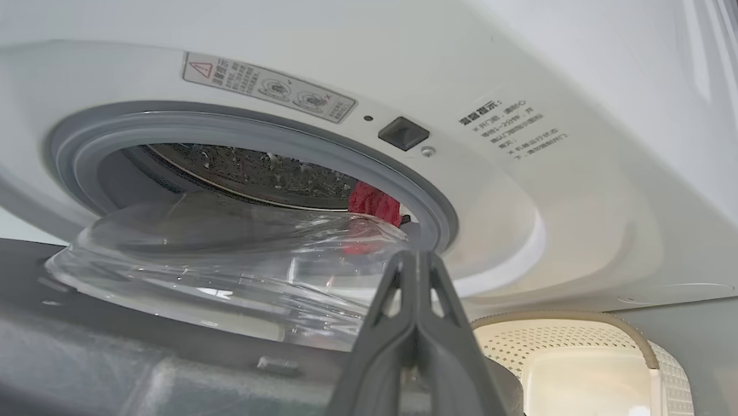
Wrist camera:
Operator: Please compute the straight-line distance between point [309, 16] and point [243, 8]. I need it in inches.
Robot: About 0.9 inches apart.
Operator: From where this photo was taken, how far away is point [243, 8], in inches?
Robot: Estimated at 6.1 inches.
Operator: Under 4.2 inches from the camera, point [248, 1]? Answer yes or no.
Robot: No
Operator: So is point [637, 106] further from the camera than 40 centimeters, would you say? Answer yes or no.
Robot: No
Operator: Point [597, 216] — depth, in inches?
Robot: About 8.9 inches from the camera.
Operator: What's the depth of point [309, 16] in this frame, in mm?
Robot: The camera is 153 millimeters from point [309, 16].
